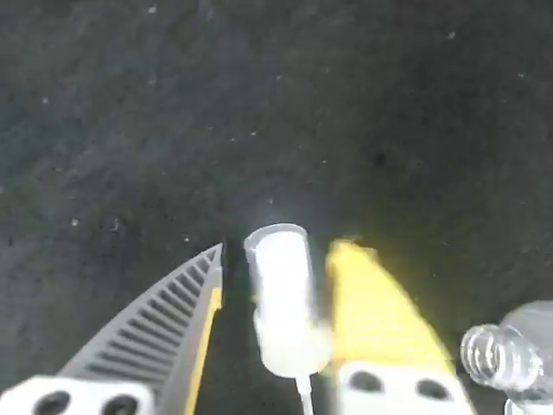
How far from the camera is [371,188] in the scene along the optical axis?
0.401 ft

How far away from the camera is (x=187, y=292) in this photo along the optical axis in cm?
10.4

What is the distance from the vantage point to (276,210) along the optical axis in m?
0.120

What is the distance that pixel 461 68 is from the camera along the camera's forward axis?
113mm

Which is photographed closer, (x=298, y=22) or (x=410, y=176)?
(x=298, y=22)

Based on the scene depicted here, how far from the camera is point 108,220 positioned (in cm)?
11.3

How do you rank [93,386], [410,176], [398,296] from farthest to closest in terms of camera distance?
1. [410,176]
2. [398,296]
3. [93,386]

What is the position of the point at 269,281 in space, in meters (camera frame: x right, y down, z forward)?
(0.001, 0.023, 0.114)

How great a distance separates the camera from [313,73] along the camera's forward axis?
0.107m

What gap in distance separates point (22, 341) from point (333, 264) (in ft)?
0.327

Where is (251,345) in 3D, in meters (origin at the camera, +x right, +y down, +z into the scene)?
(-0.005, 0.050, 0.137)

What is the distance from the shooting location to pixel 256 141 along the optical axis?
0.366ft

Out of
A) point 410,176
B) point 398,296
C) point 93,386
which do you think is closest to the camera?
point 93,386

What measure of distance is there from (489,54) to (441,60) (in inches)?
0.57

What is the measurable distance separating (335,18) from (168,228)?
0.244ft

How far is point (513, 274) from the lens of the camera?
142 millimetres

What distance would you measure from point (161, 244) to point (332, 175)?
5.6cm

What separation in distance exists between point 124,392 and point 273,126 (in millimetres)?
74

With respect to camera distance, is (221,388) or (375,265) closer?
(375,265)

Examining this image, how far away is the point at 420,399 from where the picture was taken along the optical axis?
0.072m

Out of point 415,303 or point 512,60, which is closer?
point 512,60

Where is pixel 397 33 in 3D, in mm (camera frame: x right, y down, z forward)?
(35, -46, 107)

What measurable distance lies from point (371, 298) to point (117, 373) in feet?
0.202
